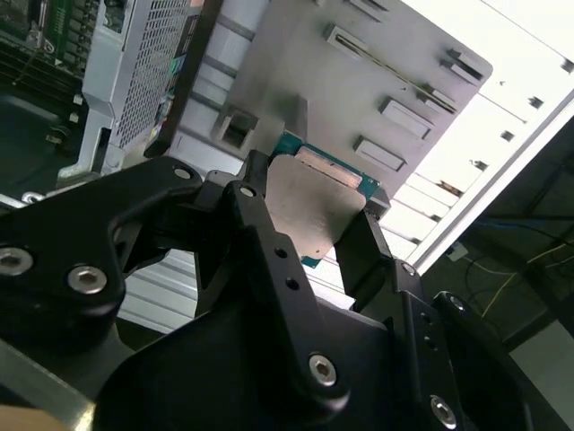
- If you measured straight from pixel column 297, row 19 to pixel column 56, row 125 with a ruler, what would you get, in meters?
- about 0.263 meters
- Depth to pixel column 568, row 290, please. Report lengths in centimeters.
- about 151.3 centimeters
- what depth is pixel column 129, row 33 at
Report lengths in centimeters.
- about 19.2 centimeters
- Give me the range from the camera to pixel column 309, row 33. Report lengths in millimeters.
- about 332 millimeters
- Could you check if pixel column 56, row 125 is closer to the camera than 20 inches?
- yes
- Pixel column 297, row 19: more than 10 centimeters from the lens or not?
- yes
